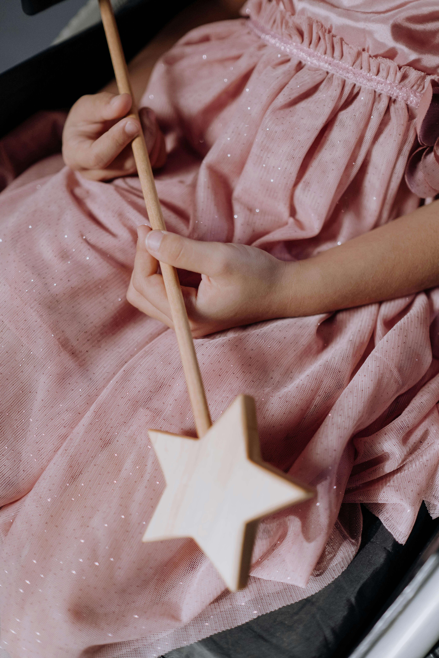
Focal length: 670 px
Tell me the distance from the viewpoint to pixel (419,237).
435 millimeters

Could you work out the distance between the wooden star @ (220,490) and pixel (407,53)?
304 millimeters

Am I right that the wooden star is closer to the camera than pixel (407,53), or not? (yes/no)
yes

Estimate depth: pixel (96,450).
384 millimeters

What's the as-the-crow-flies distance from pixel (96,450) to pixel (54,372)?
57 millimeters

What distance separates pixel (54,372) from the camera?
407 millimeters

